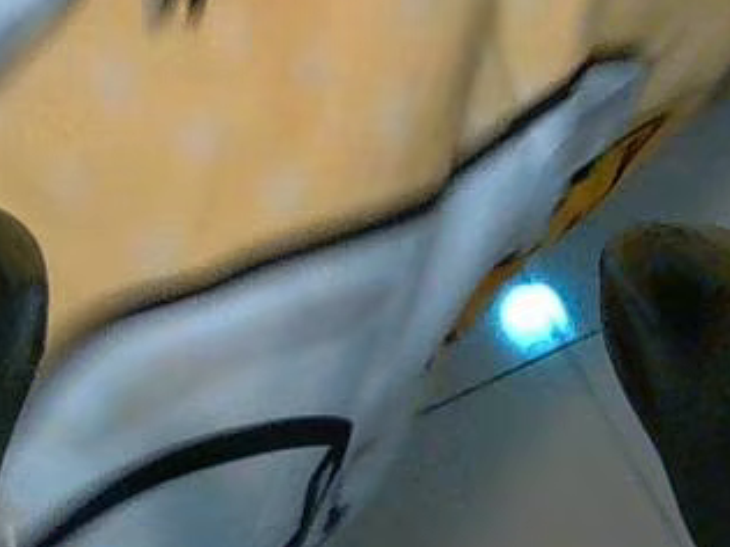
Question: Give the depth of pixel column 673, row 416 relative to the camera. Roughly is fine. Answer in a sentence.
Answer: The distance from the camera to pixel column 673, row 416 is 10cm.

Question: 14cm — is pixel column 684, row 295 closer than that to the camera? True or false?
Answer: true

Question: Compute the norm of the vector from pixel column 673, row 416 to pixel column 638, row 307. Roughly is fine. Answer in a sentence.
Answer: The distance separating pixel column 673, row 416 and pixel column 638, row 307 is roughly 1cm.

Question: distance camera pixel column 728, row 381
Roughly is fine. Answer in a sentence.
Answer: From the lens, pixel column 728, row 381 is about 9cm away.

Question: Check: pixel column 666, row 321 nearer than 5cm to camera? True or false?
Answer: false

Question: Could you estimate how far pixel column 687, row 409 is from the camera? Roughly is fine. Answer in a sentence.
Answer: Looking through the camera, pixel column 687, row 409 is about 10cm away.

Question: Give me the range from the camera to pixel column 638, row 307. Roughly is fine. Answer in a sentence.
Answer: The camera sees pixel column 638, row 307 at a depth of 10cm.

